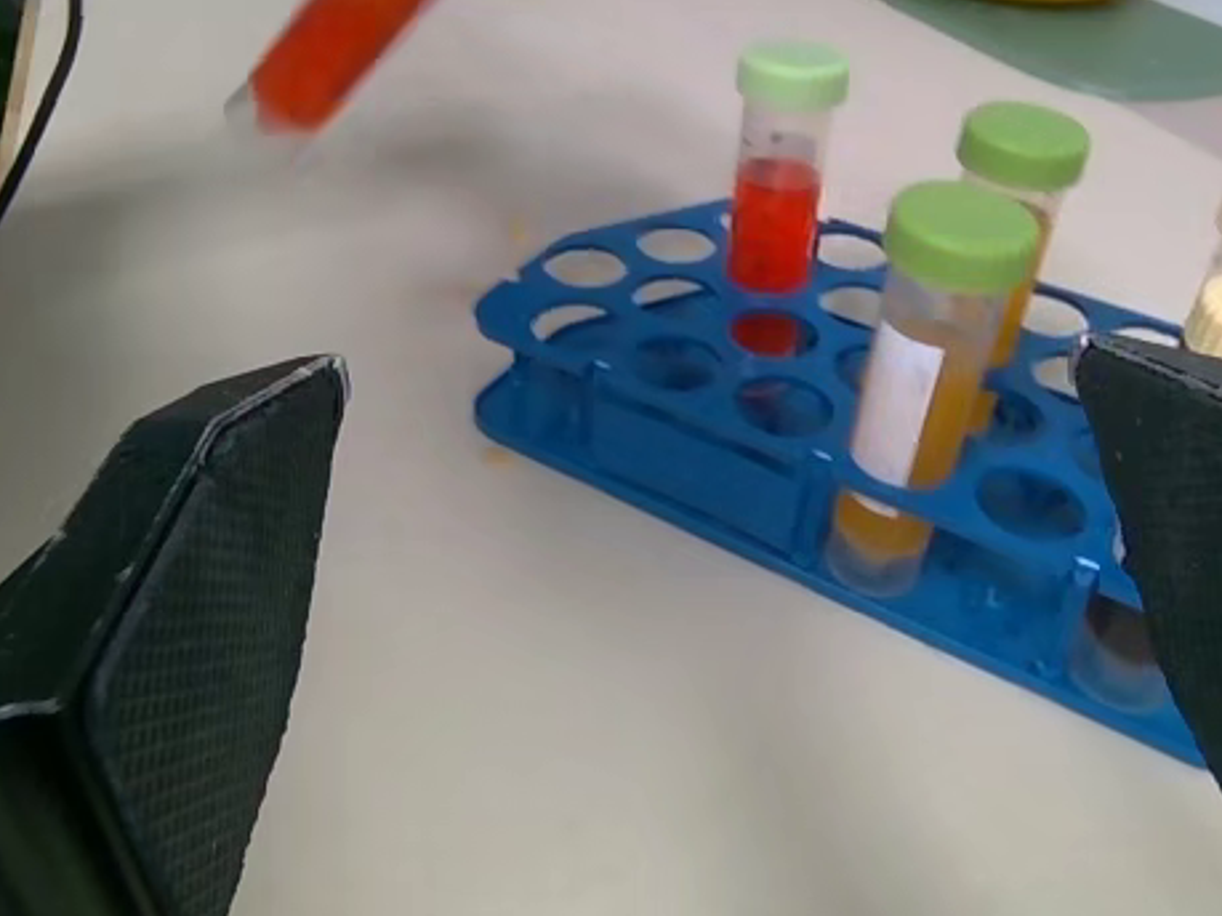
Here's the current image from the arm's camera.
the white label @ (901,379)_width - 0.015 m
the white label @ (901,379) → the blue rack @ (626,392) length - 0.088 m
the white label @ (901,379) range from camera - 0.245 m
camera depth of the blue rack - 0.305 m
